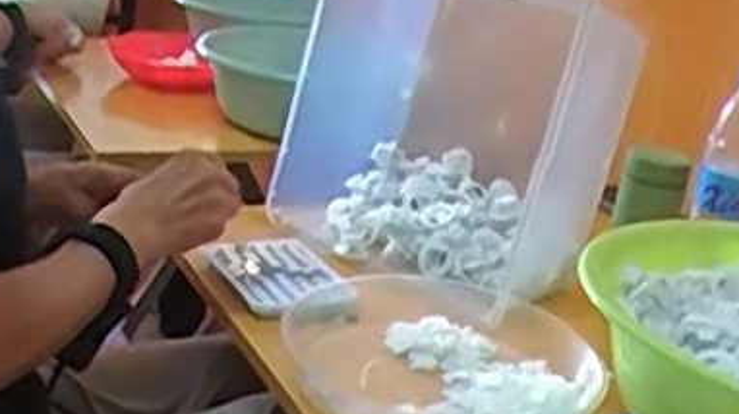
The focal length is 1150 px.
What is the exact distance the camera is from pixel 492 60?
976mm

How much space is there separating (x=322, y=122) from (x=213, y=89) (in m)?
0.259

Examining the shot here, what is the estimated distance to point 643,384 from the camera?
2.462 ft

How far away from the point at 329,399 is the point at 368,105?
348 millimetres

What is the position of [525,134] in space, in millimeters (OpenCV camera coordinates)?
(132, -62, 976)

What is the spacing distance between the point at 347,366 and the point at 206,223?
5.52 inches

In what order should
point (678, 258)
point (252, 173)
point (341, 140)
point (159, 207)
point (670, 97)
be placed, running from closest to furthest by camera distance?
point (159, 207) < point (678, 258) < point (341, 140) < point (670, 97) < point (252, 173)

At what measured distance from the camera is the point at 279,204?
1.010 metres

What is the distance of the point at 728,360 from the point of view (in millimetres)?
725

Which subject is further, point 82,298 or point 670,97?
point 670,97

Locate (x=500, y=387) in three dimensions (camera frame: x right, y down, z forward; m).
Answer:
(0.088, 0.121, 0.775)

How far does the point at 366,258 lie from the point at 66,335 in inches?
12.28

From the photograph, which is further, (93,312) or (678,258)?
(678,258)

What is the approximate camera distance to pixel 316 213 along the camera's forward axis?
97.7 centimetres

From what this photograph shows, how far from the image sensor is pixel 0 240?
0.662 meters

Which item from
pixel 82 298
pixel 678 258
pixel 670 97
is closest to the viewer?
pixel 82 298

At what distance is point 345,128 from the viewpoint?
1011 mm

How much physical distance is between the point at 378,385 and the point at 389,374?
0.017m

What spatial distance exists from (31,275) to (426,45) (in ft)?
1.518

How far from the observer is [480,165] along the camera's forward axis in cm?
99.1

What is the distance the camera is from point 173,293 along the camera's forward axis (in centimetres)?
150.6

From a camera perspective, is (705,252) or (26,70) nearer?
(705,252)

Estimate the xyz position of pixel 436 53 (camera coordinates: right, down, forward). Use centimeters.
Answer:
(5.8, -13.4, 99.7)
